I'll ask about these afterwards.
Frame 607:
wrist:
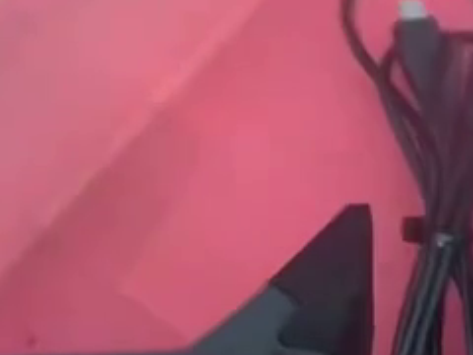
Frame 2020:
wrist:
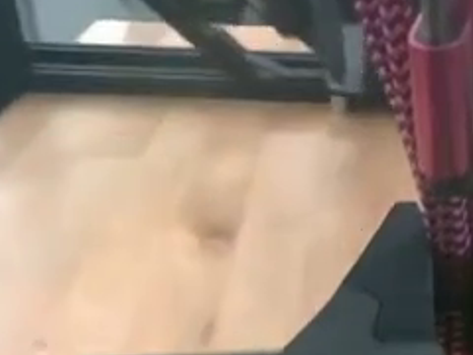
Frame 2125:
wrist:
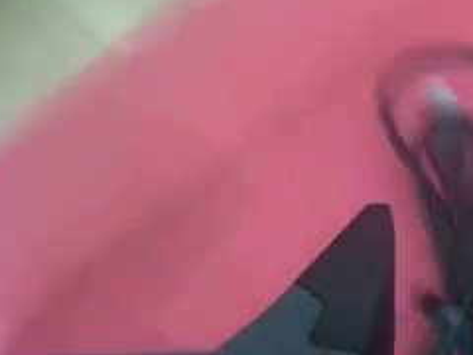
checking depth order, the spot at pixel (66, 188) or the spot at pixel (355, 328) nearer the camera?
spot at pixel (355, 328)

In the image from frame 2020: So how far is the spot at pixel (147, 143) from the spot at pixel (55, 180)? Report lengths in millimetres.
77

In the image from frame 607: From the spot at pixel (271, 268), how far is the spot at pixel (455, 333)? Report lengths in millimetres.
52

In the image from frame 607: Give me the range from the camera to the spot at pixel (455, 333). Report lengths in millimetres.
152

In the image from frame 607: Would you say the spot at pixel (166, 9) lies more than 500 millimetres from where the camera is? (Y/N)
N.

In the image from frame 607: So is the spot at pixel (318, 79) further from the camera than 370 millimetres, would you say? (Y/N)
N.

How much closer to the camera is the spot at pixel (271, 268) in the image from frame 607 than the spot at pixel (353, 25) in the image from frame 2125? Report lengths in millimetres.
29

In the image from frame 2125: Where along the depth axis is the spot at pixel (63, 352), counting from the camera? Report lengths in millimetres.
193

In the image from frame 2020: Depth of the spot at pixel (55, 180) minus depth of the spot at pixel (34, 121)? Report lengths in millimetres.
-80

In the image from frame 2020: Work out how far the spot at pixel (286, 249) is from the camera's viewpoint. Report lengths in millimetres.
433

